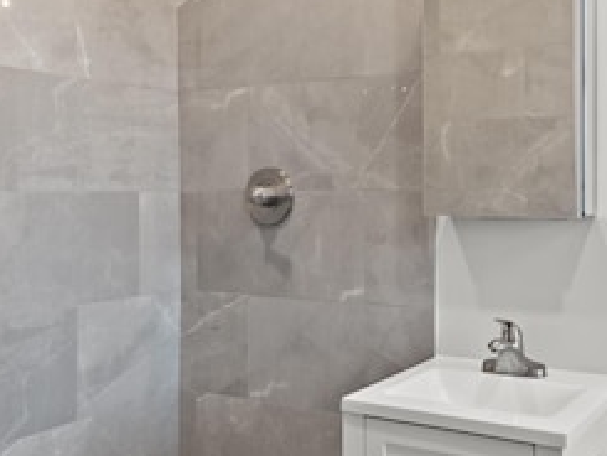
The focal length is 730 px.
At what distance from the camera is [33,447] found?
215cm

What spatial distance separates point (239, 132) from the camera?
7.74 ft

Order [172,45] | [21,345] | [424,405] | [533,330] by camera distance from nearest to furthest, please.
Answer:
[424,405], [533,330], [21,345], [172,45]

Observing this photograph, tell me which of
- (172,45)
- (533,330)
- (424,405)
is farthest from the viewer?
(172,45)

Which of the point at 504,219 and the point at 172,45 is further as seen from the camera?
the point at 172,45

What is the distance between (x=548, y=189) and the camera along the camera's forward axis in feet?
5.48

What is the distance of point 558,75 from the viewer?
164cm

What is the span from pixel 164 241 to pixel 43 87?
612 mm

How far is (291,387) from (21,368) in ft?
2.39

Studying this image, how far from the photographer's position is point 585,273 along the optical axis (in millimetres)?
1708

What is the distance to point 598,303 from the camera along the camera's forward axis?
5.55 ft

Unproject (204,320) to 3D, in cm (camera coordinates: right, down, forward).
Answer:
(-30, 30, 249)

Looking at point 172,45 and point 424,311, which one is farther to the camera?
point 172,45

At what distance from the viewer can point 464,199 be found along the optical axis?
1.80m

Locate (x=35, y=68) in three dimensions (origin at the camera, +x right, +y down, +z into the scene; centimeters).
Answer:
(-70, -44, 212)

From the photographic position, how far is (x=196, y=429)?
8.25 feet

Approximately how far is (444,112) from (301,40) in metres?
0.58

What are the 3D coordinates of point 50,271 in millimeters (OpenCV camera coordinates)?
(-674, 115, 2179)

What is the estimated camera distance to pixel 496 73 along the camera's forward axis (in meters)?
1.73

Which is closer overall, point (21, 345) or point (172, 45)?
point (21, 345)

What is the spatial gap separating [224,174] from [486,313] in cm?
98

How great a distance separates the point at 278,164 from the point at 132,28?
0.63 m

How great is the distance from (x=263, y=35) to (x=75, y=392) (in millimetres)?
1179
